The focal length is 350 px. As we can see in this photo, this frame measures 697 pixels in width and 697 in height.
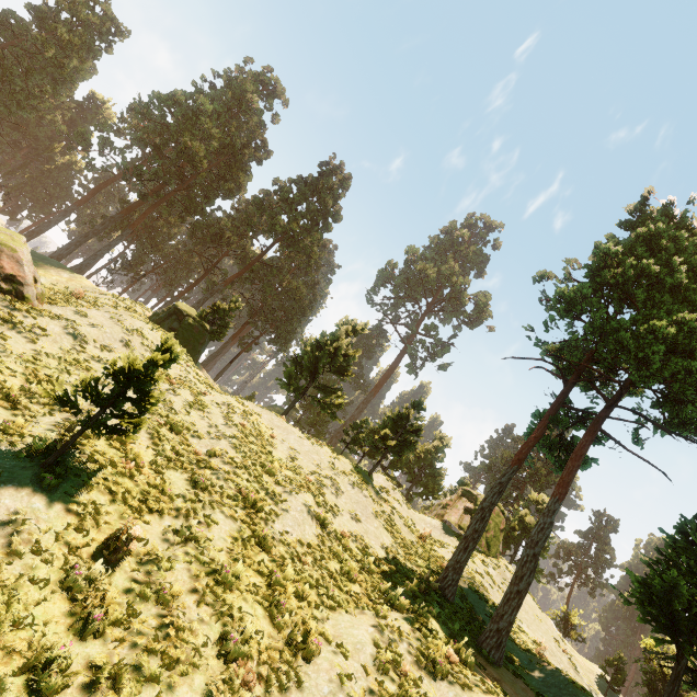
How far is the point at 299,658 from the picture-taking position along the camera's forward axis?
6.97 metres

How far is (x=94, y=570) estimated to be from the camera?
6.05 meters

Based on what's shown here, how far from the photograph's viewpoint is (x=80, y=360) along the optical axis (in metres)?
13.7

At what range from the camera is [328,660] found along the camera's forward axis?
7154 millimetres

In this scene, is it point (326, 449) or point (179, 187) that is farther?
point (179, 187)

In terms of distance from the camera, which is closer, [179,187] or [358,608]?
[358,608]

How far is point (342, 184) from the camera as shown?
152 ft

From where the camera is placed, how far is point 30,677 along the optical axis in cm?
452

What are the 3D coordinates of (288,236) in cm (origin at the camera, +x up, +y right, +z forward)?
(1251, -665, 3908)

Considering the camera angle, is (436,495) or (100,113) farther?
(100,113)

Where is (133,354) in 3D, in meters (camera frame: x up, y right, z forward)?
(-0.14, -5.02, 8.20)

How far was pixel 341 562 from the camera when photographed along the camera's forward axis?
1170cm

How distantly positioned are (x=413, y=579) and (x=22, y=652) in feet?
39.2

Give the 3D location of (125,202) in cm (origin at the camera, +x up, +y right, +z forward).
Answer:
(2055, -3131, 4935)

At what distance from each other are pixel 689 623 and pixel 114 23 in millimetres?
78346

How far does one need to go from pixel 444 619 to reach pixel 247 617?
6.87m

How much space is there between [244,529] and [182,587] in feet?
9.40

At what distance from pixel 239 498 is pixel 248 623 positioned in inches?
180

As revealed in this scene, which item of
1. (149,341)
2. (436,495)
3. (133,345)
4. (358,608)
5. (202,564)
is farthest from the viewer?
(436,495)

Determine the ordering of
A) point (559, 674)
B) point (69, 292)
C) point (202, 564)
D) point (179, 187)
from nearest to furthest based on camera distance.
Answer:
1. point (202, 564)
2. point (559, 674)
3. point (69, 292)
4. point (179, 187)

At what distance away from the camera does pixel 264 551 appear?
31.5 ft

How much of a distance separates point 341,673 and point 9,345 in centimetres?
1392

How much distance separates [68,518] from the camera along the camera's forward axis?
6.85m
